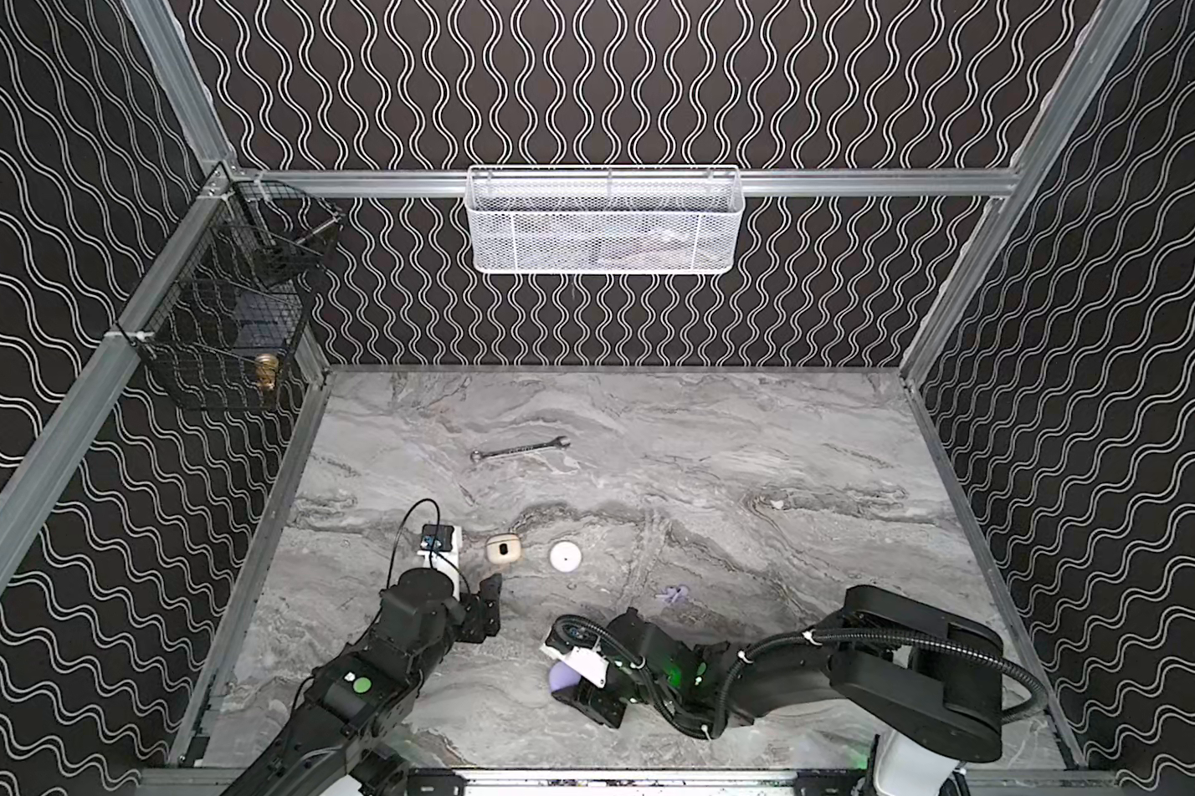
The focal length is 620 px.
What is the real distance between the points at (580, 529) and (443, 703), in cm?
32.4
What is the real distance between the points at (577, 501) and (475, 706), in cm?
35.2
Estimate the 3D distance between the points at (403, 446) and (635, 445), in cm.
41.5
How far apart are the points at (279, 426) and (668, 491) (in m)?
0.708
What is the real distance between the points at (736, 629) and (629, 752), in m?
0.231
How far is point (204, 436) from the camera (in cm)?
90.6
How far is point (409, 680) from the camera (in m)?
0.616
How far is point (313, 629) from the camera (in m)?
0.907
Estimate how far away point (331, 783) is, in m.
0.546
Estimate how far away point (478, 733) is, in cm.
82.1
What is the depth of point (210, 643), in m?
0.940
